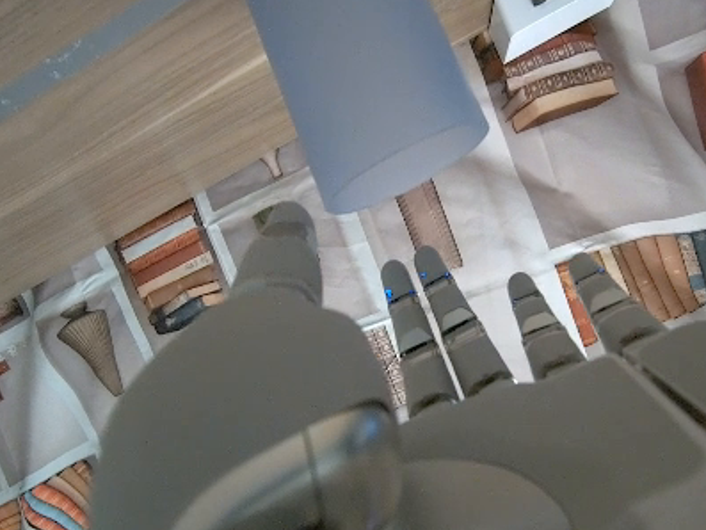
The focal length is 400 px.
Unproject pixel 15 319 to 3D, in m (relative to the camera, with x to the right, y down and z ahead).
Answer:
(-0.489, 0.078, 0.697)

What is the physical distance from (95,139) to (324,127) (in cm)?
30.0

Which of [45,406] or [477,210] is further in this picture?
[45,406]

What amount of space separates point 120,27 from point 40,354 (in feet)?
1.839

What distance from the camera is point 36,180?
1.358 feet

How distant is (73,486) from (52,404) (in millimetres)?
127

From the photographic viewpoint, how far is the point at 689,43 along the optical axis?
0.404 metres

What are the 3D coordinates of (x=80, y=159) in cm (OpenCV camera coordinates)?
(-23.2, -8.4, 40.7)

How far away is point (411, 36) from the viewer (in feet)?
0.537

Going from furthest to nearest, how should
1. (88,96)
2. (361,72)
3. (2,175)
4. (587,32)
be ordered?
(587,32) → (2,175) → (88,96) → (361,72)

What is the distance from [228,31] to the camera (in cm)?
32.6

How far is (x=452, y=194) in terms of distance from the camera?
48.3 centimetres

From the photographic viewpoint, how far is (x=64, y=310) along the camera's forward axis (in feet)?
2.172

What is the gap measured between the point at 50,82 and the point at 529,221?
1.443 feet

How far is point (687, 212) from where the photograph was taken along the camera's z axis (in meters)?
0.392

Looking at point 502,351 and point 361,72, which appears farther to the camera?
point 502,351

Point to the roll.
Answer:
[358, 63]

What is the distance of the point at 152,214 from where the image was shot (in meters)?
0.585
